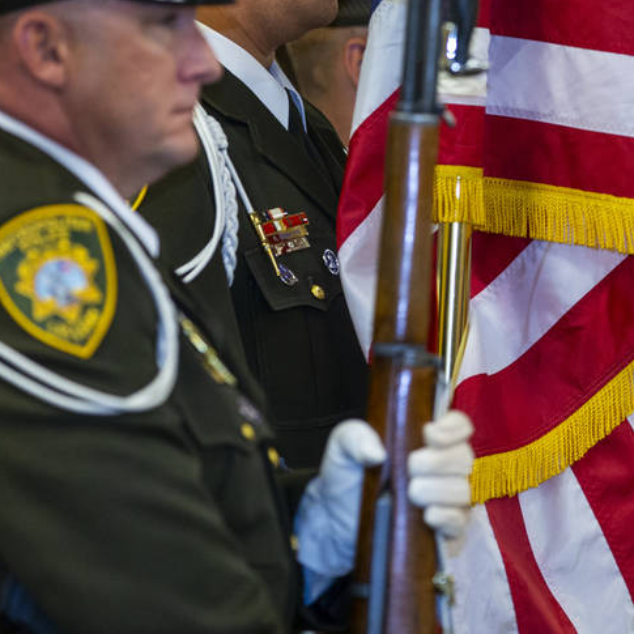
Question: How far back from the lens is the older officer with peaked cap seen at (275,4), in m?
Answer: 2.108

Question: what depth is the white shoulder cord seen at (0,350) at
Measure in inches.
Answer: 53.0

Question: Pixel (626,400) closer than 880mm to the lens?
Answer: Nope

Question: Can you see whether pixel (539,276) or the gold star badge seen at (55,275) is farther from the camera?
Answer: pixel (539,276)

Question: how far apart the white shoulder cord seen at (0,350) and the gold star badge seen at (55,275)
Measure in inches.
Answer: 2.5

